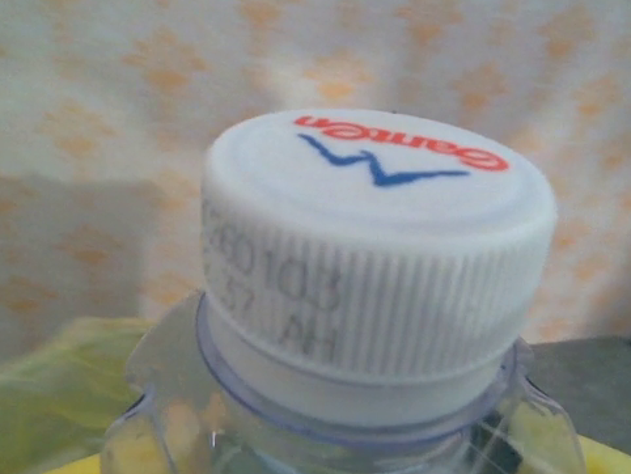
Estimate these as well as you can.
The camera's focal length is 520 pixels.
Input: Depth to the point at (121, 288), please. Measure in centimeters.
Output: 54.1 cm
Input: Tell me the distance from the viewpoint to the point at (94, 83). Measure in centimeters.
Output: 40.7 cm
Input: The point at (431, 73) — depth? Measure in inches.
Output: 18.5 in
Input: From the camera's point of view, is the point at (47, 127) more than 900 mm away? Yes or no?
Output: no
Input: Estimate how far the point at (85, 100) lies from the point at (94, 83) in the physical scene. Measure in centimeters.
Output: 1.7 cm
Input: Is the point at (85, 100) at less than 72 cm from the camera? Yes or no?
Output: yes
